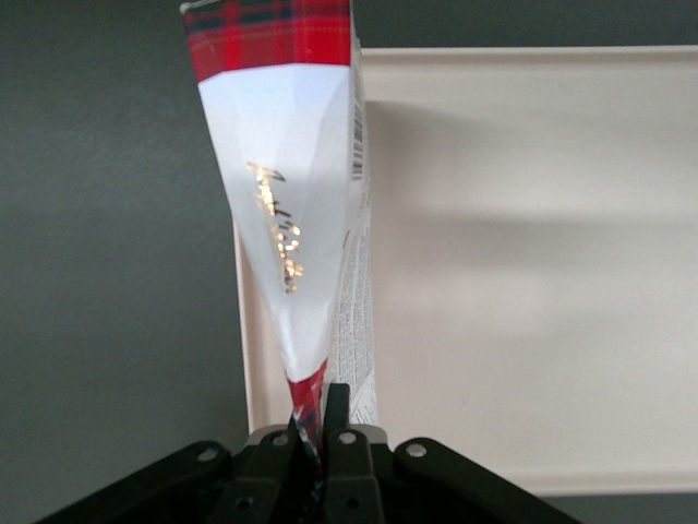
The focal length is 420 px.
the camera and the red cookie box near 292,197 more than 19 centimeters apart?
Nope.
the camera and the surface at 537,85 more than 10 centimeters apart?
Yep.
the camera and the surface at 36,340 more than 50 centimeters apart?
Nope.
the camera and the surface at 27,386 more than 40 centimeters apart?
Nope.
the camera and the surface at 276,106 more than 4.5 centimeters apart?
Yep.
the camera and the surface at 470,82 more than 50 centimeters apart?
Nope.
